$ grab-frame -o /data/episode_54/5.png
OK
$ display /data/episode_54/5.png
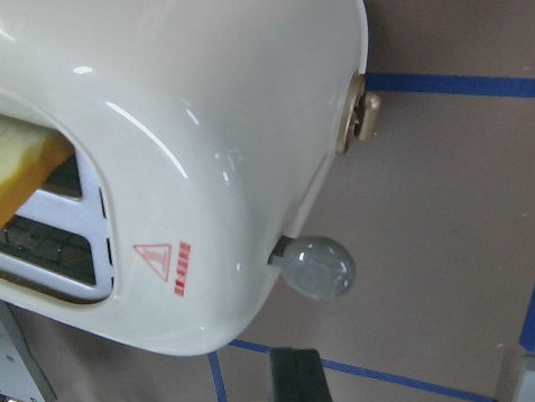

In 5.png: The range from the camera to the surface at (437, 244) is 0.321 m.
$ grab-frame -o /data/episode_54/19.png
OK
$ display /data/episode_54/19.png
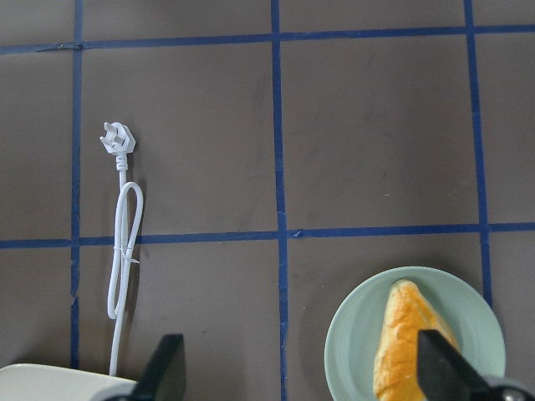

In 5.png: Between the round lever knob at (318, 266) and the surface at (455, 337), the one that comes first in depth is the round lever knob at (318, 266).
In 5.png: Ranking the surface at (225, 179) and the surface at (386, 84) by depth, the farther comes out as the surface at (386, 84).
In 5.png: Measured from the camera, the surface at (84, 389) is 0.610 m away.
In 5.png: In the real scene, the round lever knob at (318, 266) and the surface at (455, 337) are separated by 0.240 m, point to point.
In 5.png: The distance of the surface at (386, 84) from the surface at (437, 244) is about 0.108 m.
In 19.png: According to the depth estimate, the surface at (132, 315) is 0.452 m from the camera.
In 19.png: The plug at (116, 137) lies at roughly 0.439 m from the camera.
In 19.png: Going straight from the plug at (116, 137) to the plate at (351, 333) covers 0.349 m.
